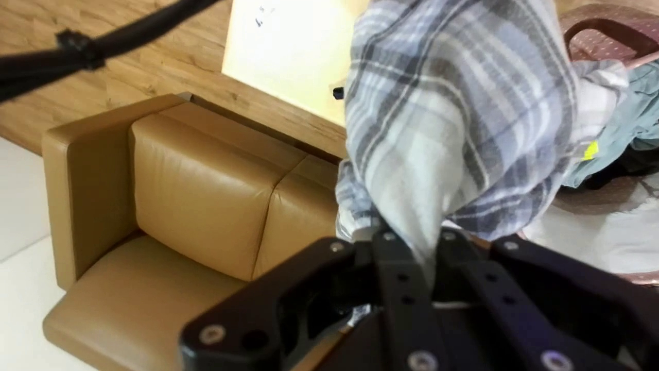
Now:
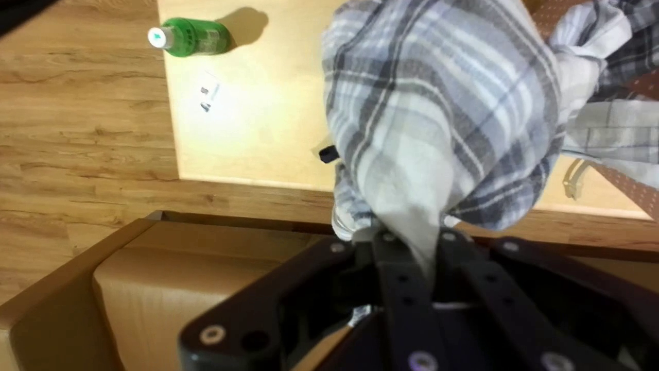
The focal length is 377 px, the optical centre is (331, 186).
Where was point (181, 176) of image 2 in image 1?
[222, 72]
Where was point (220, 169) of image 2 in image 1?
[254, 76]
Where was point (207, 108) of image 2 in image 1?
[259, 24]
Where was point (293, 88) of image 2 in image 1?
[330, 32]
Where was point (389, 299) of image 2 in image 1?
on the gripper
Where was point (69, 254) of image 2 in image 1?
[103, 104]
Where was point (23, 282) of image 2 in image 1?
[58, 115]
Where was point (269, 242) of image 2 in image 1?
[273, 147]
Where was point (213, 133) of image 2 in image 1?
[258, 46]
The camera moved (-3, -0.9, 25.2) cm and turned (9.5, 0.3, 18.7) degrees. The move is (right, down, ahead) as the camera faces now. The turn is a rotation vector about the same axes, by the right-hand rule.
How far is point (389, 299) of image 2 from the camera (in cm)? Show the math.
In image 1: it moves with the camera, so can't triangulate
Depth by eye ≈ 9.0 cm
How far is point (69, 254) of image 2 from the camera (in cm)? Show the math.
In image 1: (103, 104)
Lens distortion: small
With the camera's turn undone = (103, 104) rotated by (-9.5, -0.3, -18.7) degrees = (97, 243)
Disparity in x = 97 - 69 = 28 px
Pixels from centre = 97 - 331 = -234 px
Depth = (focal length · move right - pixels from centre · move ahead) / disparity = (377 · (-3) - (-234) · 25.2) / 28 = (-1131 - (-5896.8)) / 28 = 4765.8 / 28 = 170.2 cm
